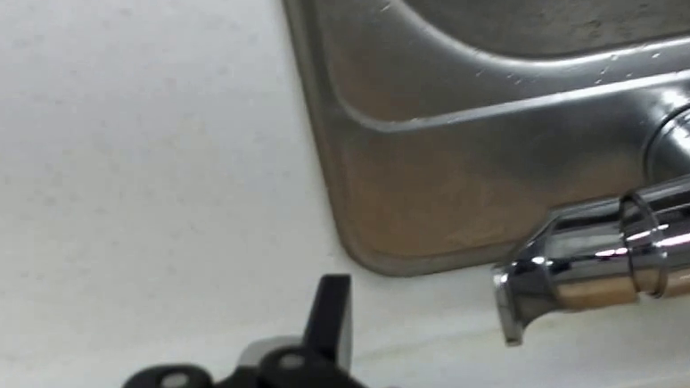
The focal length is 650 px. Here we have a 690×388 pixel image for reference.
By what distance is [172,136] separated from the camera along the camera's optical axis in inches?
11.30

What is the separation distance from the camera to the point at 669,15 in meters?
0.298

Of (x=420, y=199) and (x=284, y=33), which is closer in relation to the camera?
(x=284, y=33)

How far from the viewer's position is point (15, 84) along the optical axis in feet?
0.891

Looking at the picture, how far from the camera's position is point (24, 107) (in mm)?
277

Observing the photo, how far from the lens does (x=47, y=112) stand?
0.279 m

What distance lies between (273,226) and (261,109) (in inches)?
2.42

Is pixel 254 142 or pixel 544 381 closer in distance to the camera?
pixel 254 142

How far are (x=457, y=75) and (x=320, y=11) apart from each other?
0.070 meters

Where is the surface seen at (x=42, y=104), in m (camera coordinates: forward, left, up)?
(0.277, 0.120, 0.035)

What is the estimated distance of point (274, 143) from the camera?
0.959 feet

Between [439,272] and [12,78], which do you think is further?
[439,272]

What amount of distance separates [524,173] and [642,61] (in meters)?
0.077

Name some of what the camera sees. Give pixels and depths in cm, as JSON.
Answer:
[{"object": "handle", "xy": [520, 301], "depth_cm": 27.3}]

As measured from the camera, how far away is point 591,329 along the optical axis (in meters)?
0.351

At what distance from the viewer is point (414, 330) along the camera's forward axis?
36.2cm

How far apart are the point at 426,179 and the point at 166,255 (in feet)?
0.430

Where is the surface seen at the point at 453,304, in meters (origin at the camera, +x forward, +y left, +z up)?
(0.357, -0.060, -0.062)
